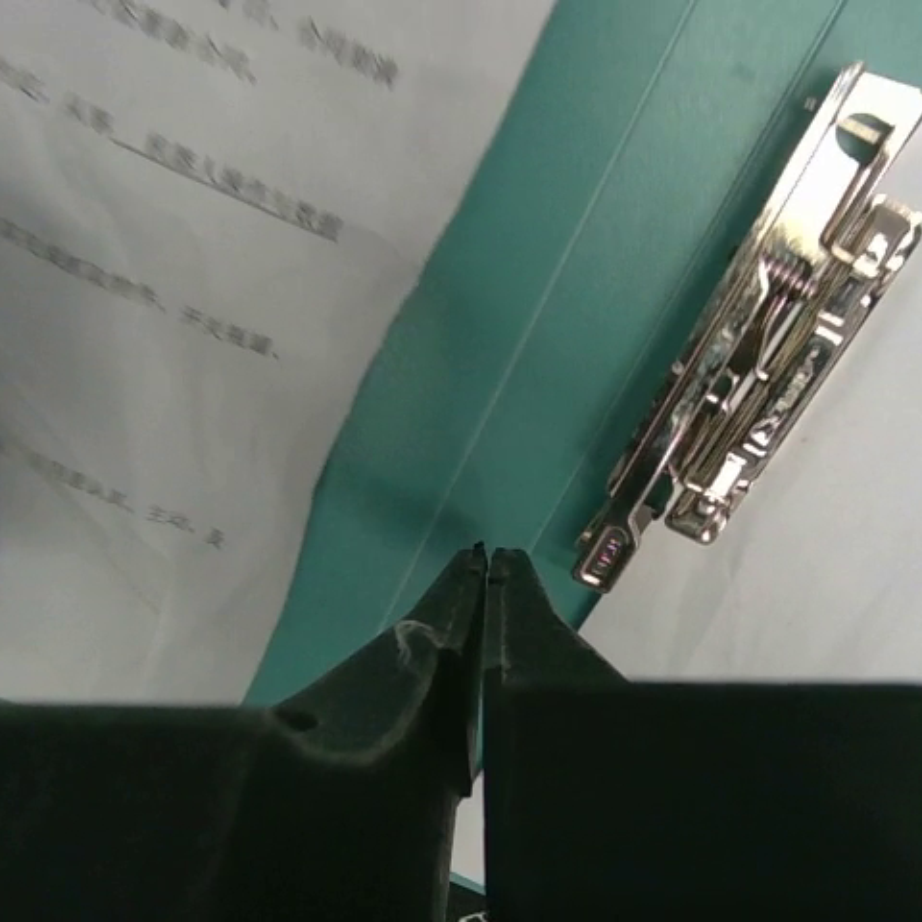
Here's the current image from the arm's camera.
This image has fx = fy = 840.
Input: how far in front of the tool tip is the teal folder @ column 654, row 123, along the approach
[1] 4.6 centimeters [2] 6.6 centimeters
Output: 1
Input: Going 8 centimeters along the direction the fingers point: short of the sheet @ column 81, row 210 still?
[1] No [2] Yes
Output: 1
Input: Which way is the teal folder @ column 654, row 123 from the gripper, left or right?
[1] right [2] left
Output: 1
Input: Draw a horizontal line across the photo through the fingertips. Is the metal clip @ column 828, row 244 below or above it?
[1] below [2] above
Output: 2
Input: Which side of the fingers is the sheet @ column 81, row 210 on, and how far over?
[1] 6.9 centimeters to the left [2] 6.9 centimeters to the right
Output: 1
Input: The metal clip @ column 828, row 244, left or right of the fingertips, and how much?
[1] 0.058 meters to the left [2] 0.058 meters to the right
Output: 2
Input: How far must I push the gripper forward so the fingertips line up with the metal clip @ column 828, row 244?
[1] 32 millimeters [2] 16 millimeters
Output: 1
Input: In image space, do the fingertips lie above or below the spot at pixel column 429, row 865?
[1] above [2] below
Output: 1
